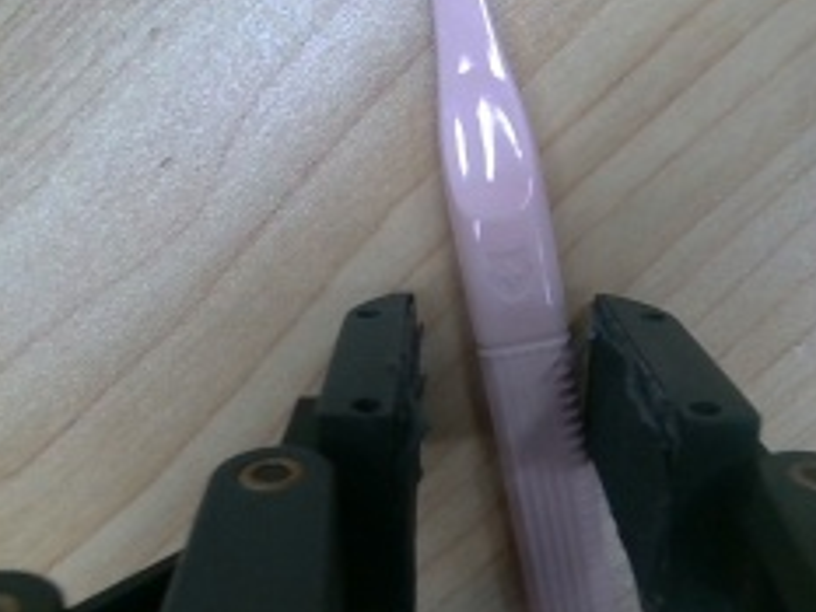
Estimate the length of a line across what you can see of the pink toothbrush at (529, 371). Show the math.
True size ≈ 1.1 cm
Edge pixels: (482, 380), (565, 365)
Size in pixels = √((565 − 482)² + (380 − 365)²) = 84 px
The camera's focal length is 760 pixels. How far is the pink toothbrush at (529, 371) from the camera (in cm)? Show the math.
Depth = focal length × true size / size in pixels = 760 × 1.1 / 84 = 10.0 cm
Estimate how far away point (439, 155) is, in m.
0.10
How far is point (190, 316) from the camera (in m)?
0.11
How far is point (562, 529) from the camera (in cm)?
10.3
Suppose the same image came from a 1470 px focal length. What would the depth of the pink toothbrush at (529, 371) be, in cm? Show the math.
Depth = focal length × true size / size in pixels = 1470 × 1.1 / 84 = 19.3 cm
